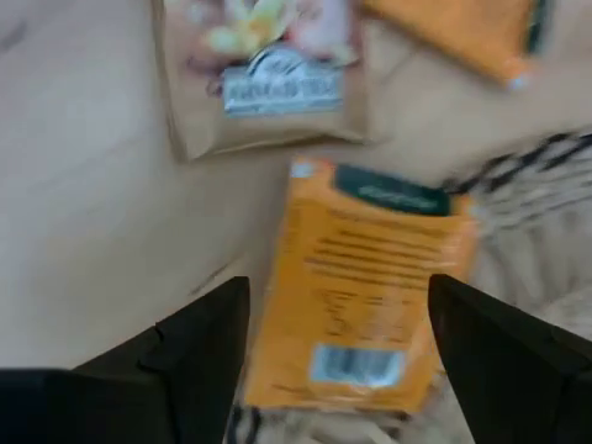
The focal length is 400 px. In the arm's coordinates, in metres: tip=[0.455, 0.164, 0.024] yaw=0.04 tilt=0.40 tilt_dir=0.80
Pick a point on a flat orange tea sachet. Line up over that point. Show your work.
Flat orange tea sachet: at (364, 290)
Where the gripper would land: (333, 289)
Offset right in the picture ≈ 0.010 m
Offset up in the picture ≈ -0.001 m
Picture right, in the arm's axes = (cos(yaw), sin(yaw)) = (cos(0.04), sin(0.04)) = (0.999, 0.040)
Picture up, in the arm's axes = (-sin(yaw), cos(yaw)) = (-0.040, 0.999)
Move = offset right × picture right + offset up × picture up = 0.010 × (0.999, 0.040) + (-0.001) × (-0.040, 0.999) = (0.010, -0.001) m
New position = tip + move = (0.455, 0.164) + (0.010, -0.001) = (0.465, 0.163) m
Distance to move = √(0.010² + (-0.001)²) = 0.010 m
Lined up before moving (within 0.02 m)? 0.010 < 0.02, so yes
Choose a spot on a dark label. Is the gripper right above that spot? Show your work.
Dark label: at (260, 67)
Where the gripper would land: (333, 289)
Offset right in the picture ≈ -0.021 m
Offset up in the picture ≈ 0.063 m
Picture right, in the arm's axes = (cos(yaw), sin(yaw)) = (cos(0.04), sin(0.04)) = (0.999, 0.040)
Picture up, in the arm's axes = (-sin(yaw), cos(yaw)) = (-0.040, 0.999)
Move = offset right × picture right + offset up × picture up = -0.021 × (0.999, 0.040) + 0.063 × (-0.040, 0.999) = (-0.023, 0.062) m
New position = tip + move = (0.455, 0.164) + (-0.023, 0.062) = (0.432, 0.226) m
Distance to move = √((-0.023)² + 0.062²) = 0.066 m
Lined up (within 0.02 m)? 0.066 ≥ 0.02, so no
